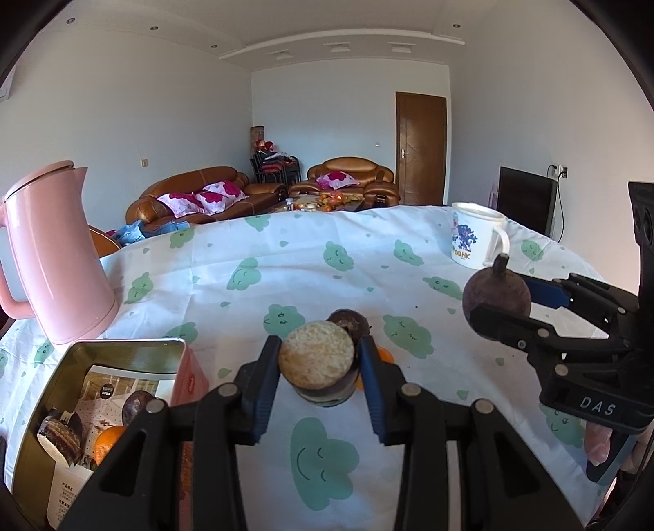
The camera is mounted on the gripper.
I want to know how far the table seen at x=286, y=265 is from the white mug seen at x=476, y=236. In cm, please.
~30.1cm
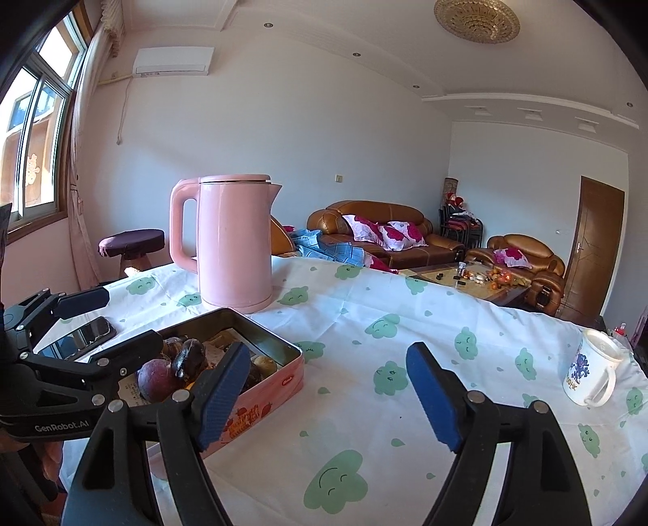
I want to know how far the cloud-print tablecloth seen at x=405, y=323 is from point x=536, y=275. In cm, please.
~320.5cm
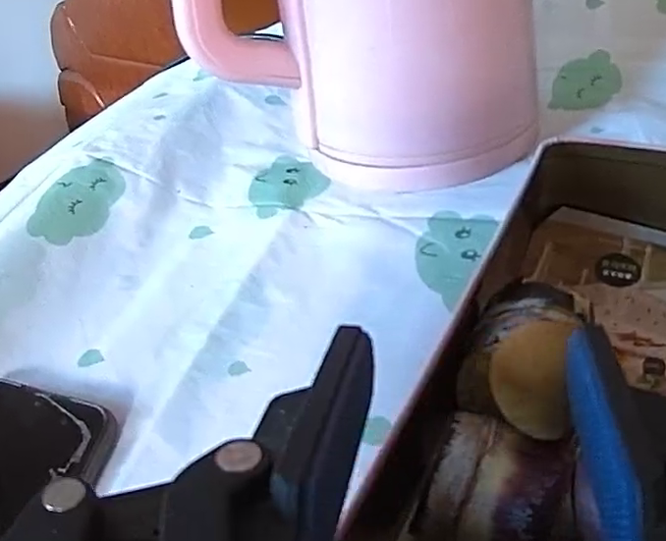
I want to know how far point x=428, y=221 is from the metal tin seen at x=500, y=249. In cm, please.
~9.1cm
